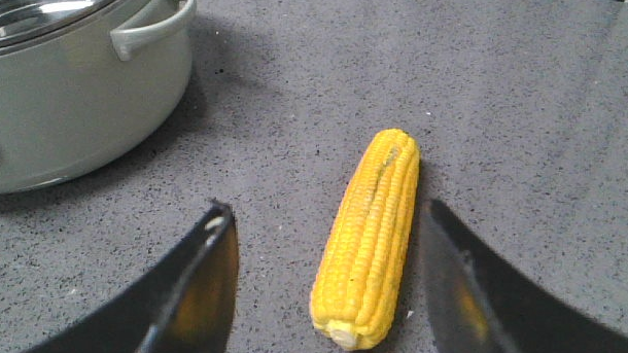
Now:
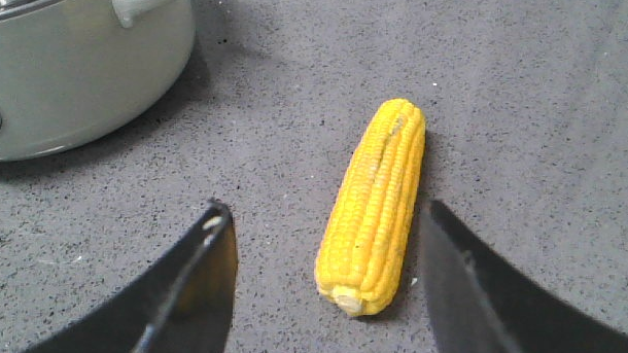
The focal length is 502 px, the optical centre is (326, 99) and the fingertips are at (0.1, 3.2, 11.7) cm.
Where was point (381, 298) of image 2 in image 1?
[376, 333]
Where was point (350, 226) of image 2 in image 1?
[345, 259]
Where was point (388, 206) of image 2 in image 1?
[383, 238]
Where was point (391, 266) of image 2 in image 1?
[386, 299]
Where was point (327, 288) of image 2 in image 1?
[322, 322]
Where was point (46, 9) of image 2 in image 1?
[46, 44]
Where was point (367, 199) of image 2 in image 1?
[361, 230]
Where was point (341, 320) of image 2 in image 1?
out of view
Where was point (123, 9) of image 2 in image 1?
[121, 43]
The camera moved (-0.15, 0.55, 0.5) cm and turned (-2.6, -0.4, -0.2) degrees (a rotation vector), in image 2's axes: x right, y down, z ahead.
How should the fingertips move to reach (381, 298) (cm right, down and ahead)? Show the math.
In image 1: (376, 333)
Lens distortion: small
Without the rotation = (376, 333) rotated by (2.6, 0.4, 0.2) degrees = (378, 306)
Parallax in y = 306 − 298 = 8 px, too small to triangulate
Depth by eye ≈ 27.4 cm
Right of the camera = (x − centre x) × depth ÷ focal length = (381 − 326) × 27.4 ÷ 502 = 3.0 cm
Down from the camera = (y − centre y) × depth ÷ focal length = (298 − 99) × 27.4 ÷ 502 = 10.9 cm
Offset = (right, down, depth) − fingertips = (3.0, 10.9, 27.4) − (0.1, 3.2, 11.7) = (2.9, 7.7, 15.7) cm
Between the fingers? no
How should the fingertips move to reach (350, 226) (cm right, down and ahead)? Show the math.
In image 1: (345, 259)
Lens distortion: small
Without the rotation = (345, 259) rotated by (2.6, 0.4, 0.2) degrees = (348, 234)
Parallax in y = 234 − 226 = 8 px, too small to triangulate
Depth by eye ≈ 28.7 cm
Right of the camera = (x − centre x) × depth ÷ focal length = (350 − 326) × 28.7 ÷ 502 = 1.4 cm
Down from the camera = (y − centre y) × depth ÷ focal length = (226 − 99) × 28.7 ÷ 502 = 7.3 cm
Offset = (right, down, depth) − fingertips = (1.4, 7.3, 28.7) − (0.1, 3.2, 11.7) = (1.3, 4.1, 17.0) cm
Between the fingers? no
